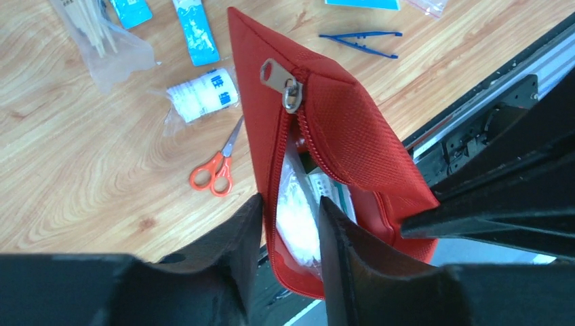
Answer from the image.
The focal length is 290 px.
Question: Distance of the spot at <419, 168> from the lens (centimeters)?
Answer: 43.7 centimeters.

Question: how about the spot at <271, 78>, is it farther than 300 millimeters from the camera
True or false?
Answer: False.

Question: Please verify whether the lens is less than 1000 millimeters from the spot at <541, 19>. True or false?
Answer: True.

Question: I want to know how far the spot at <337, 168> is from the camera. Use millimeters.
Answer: 114 millimeters.

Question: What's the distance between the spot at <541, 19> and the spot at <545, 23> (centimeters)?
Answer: 1.4 centimeters.

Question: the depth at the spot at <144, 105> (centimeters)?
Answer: 26.6 centimeters.

